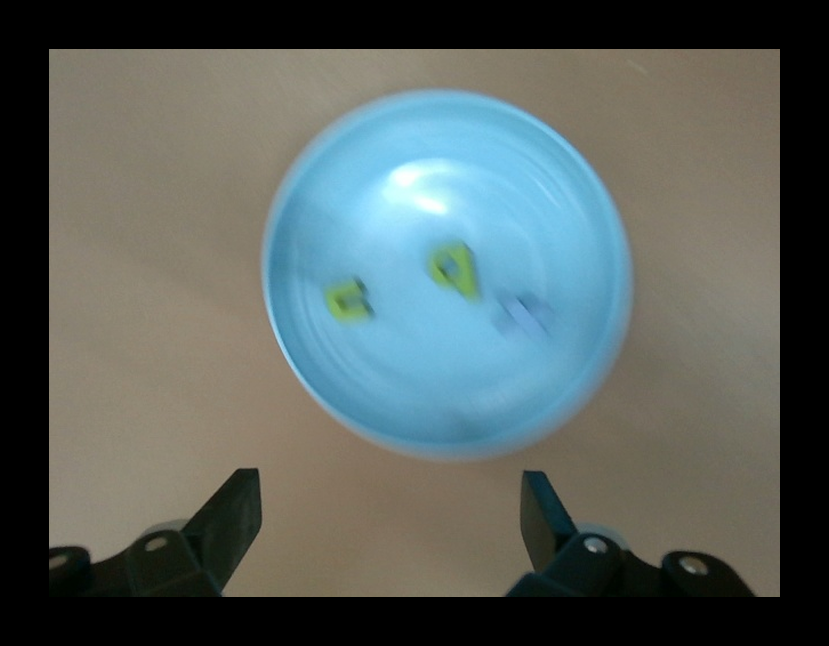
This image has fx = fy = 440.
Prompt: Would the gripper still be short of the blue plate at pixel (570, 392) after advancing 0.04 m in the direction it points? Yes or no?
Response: Yes.

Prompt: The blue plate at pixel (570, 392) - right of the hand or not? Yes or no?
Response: Yes.

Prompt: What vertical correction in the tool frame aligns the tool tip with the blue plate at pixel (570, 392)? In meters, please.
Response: up: 0.018

